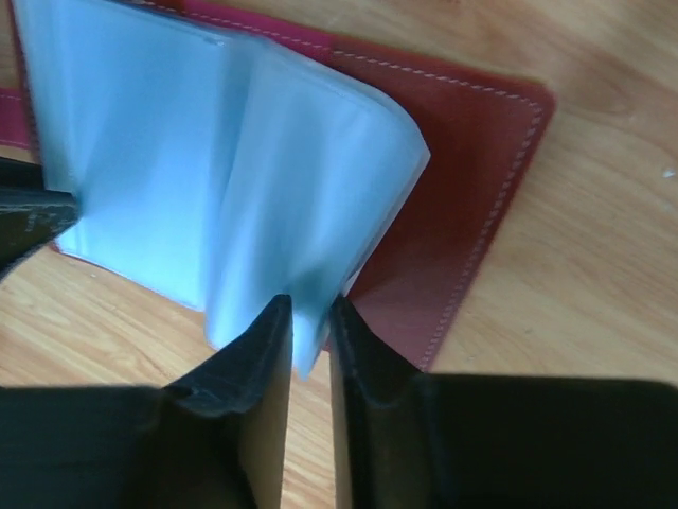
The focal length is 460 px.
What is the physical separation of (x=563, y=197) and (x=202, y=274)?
0.116 meters

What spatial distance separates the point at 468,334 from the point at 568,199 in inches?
2.13

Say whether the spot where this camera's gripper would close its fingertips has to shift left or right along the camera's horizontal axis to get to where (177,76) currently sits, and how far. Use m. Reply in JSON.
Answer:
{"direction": "left", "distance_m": 0.030}

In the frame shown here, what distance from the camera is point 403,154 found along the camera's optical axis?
0.392ft

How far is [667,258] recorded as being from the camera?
0.130m

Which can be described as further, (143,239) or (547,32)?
(143,239)

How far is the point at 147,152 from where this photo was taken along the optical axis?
139mm

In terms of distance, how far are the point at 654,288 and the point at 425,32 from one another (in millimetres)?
97

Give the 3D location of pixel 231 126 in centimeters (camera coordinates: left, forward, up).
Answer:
(3.1, 13.0, 3.7)

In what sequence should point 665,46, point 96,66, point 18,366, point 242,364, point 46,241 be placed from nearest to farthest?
point 242,364 → point 665,46 → point 96,66 → point 46,241 → point 18,366

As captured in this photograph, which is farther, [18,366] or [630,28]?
[18,366]

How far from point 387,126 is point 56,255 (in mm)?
150

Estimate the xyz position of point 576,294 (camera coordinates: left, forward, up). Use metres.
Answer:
(-0.071, 0.141, -0.012)

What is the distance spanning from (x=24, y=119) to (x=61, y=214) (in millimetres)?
37

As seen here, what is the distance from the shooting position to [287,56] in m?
0.119

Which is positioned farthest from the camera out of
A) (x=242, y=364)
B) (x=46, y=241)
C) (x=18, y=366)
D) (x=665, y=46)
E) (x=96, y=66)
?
(x=18, y=366)

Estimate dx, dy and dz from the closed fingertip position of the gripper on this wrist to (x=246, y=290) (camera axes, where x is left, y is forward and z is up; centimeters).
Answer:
(1.5, 0.1, 0.5)

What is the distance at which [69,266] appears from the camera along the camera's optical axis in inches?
7.25

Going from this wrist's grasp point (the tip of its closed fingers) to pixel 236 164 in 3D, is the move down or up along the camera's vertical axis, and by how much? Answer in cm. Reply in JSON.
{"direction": "up", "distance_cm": 4.4}

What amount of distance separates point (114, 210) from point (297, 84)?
0.265 feet

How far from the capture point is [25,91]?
0.143 m

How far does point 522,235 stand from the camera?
13.6 centimetres

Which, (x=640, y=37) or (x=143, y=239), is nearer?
(x=640, y=37)

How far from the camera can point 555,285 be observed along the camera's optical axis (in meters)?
0.141

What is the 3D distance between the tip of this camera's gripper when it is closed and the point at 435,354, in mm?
55

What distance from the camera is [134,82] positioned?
0.423 feet

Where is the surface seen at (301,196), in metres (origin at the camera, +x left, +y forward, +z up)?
(0.011, 0.130, 0.017)
